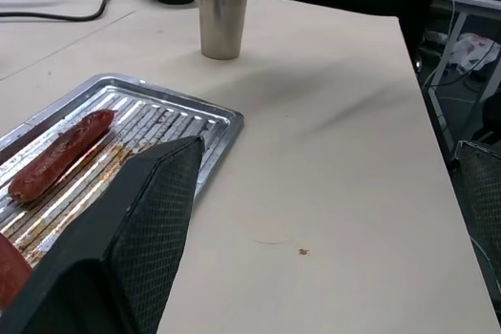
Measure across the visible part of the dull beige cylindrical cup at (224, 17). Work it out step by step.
True span ≈ 5.1 cm
Opposite edges: (200, 19), (245, 16)
Span in pixels = √((245 − 200)² + (19 − 16)²) = 45 px
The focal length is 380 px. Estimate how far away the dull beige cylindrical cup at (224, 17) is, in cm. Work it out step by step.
Depth = focal length × true span ÷ span in pixels = 380 × 5.1 ÷ 45 = 43.1 cm
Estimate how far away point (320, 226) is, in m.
0.250
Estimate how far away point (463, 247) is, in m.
0.257
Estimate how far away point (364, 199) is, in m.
0.280
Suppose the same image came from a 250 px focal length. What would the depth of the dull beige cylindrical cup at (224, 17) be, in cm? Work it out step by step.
Depth = focal length × true span ÷ span in pixels = 250 × 5.1 ÷ 45 = 28.3 cm
